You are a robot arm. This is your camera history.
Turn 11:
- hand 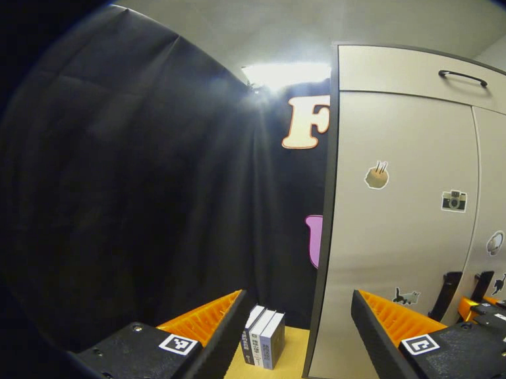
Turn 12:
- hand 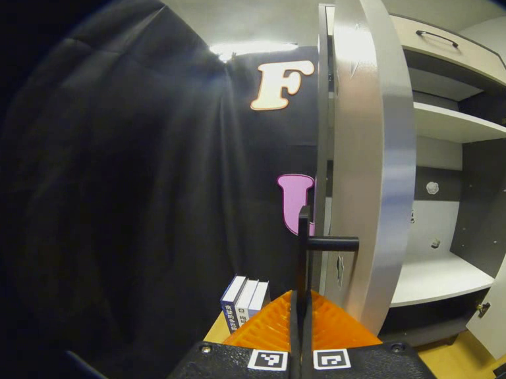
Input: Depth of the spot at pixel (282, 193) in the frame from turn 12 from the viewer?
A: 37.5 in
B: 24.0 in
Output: B: 24.0 in
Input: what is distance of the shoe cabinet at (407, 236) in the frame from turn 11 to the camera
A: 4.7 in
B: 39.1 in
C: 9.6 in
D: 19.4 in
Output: C: 9.6 in
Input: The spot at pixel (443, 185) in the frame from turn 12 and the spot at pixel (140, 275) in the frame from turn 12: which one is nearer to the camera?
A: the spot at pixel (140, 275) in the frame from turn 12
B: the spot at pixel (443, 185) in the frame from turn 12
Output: B: the spot at pixel (443, 185) in the frame from turn 12
